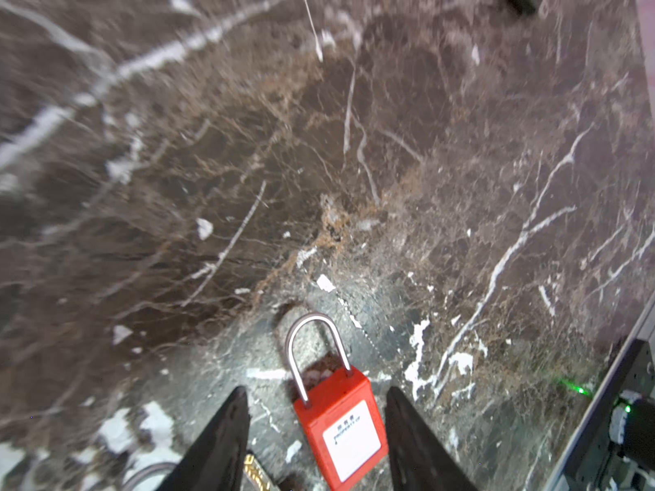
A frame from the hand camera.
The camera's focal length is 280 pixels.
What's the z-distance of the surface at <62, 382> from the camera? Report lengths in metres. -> About 0.101 m.
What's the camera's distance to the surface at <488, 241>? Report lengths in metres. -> About 0.220 m.
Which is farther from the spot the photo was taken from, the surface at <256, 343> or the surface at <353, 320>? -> The surface at <353, 320>.
